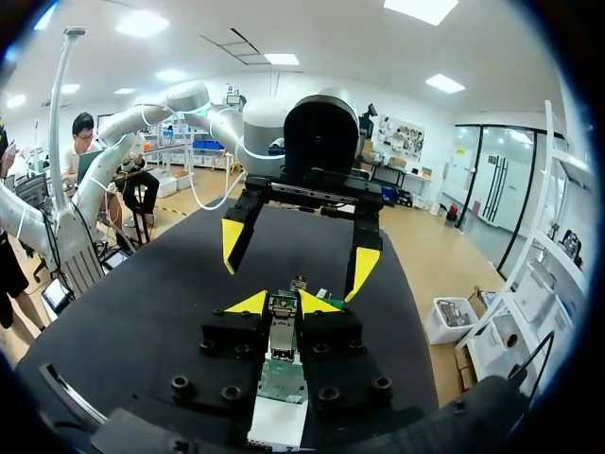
**Give the depth of point <178, 207> relative to the camera. Report lengths in cm. No need to be exact.**
235 cm

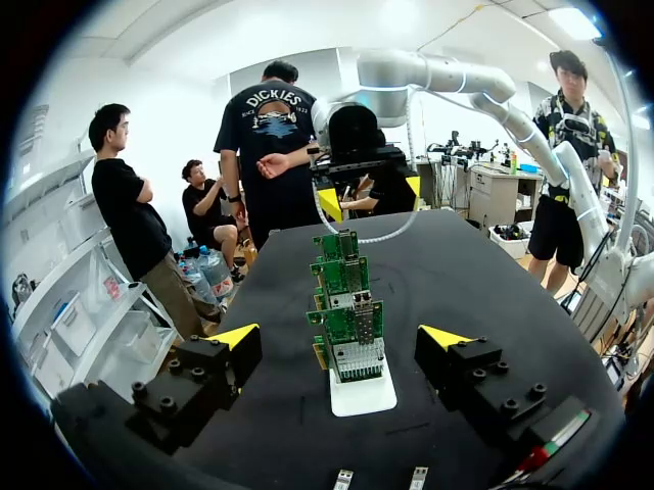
**Give the depth of point <398, 251> relative to the camera. Report lengths in cm. No need to be exact.**
53 cm

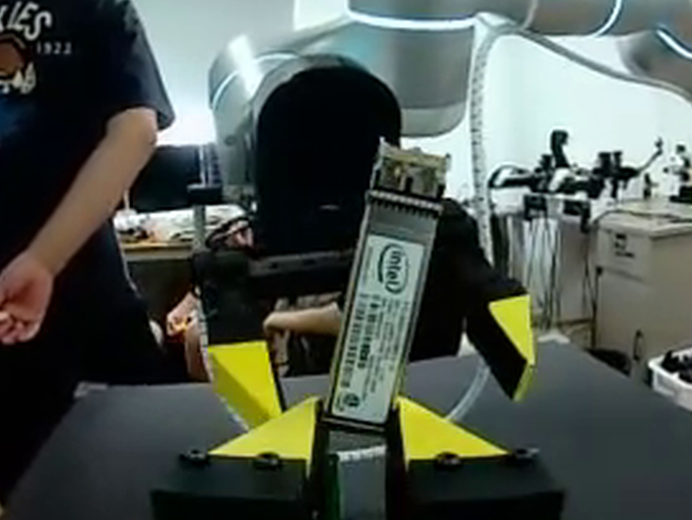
**Give the depth of the optical module near <384, 303> relative to the camera. Report lengths in cm. No need to be exact.**
10 cm

